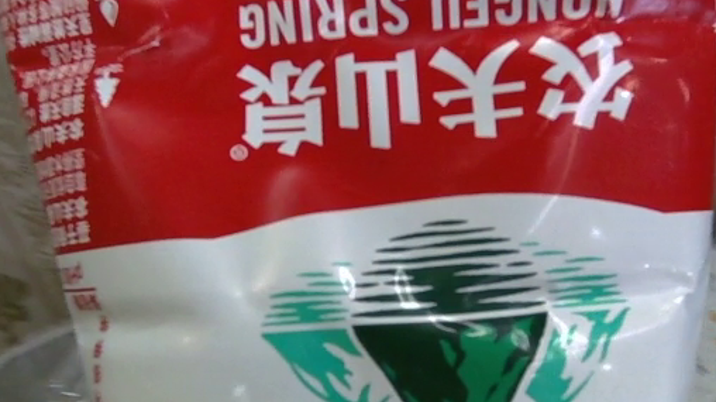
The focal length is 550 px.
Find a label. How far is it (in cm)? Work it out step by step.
Pixel: (389, 188)
Opposite edges: (50, 215), (712, 215)
Size in the image = 712 − 50 = 662 px
True size ≈ 7.4 cm
Depth = focal length × true size ÷ size in the image = 550 × 7.4 ÷ 662 = 6.1 cm
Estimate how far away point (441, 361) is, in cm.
5.9
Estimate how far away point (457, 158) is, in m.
0.058
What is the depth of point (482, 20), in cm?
5.8
